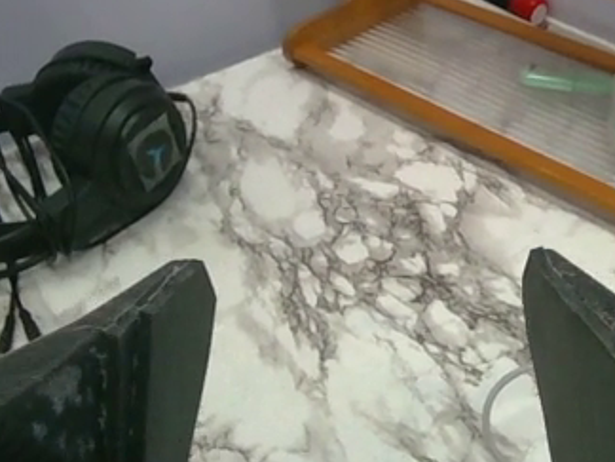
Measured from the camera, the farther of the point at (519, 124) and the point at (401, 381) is the point at (519, 124).
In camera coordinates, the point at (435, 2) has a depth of 76.1cm.
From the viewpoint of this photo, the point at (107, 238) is 56.2cm away.
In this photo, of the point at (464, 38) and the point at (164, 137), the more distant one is the point at (464, 38).
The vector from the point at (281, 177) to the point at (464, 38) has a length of 25.0cm.
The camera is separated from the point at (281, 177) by 59.8cm.
